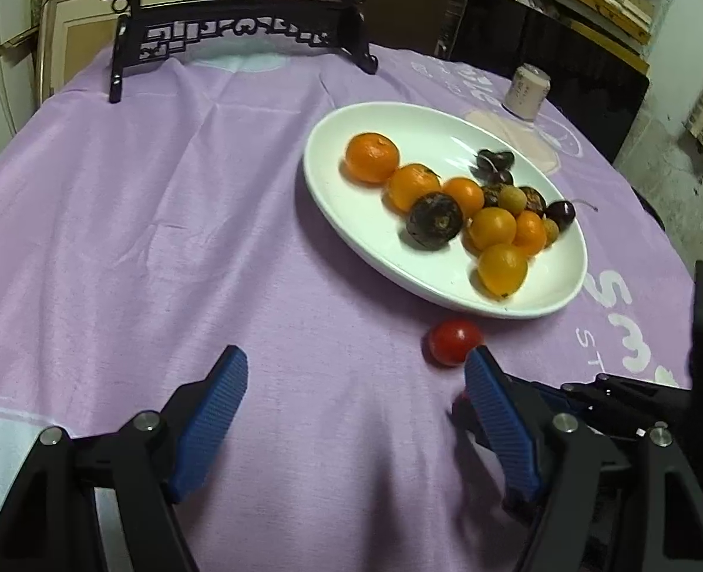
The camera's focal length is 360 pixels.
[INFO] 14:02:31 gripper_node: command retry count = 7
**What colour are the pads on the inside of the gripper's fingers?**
Blue

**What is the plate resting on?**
The plate is resting on a table covered with a cloth.

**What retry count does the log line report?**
7 retries

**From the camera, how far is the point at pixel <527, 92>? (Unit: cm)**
Around 48cm

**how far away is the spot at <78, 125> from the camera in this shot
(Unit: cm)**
Around 27cm

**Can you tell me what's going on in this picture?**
A two-fingered gripper is held over a cloth-covered table with a dish of assorted small fruits, a can and a dark ornate stand near the back.

